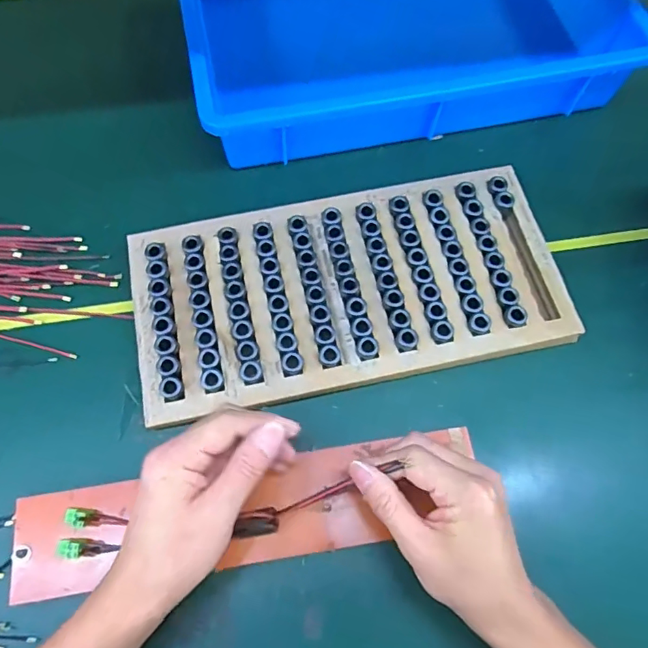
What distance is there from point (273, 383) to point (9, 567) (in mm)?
226

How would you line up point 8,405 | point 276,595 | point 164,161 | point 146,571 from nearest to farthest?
point 146,571 < point 276,595 < point 8,405 < point 164,161

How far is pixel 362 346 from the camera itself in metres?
0.402

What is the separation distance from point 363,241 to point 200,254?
14.1 cm

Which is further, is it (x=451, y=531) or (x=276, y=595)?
(x=276, y=595)

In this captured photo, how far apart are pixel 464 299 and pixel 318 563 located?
0.767ft

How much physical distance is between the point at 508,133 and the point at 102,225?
413 millimetres

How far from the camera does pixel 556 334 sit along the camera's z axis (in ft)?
1.360

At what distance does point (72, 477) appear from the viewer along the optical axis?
39.0 centimetres

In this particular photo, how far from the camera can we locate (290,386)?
39.9 cm

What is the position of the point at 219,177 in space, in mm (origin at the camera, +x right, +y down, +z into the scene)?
(-103, -144, 500)

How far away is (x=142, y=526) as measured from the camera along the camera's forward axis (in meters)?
0.299

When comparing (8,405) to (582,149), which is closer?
(8,405)

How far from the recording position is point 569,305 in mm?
423

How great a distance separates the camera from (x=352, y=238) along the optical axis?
444 mm

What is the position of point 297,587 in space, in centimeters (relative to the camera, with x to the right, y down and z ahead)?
(-2.0, 19.1, 36.7)

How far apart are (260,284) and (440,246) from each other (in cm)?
15.7

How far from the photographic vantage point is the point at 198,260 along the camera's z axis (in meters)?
0.429

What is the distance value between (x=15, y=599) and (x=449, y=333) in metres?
0.367

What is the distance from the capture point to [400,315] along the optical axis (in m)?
0.411

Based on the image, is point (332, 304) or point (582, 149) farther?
point (582, 149)

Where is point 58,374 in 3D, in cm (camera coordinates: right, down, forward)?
(-21.9, 4.2, 41.9)

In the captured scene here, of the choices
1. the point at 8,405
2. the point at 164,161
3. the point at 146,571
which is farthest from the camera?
the point at 164,161
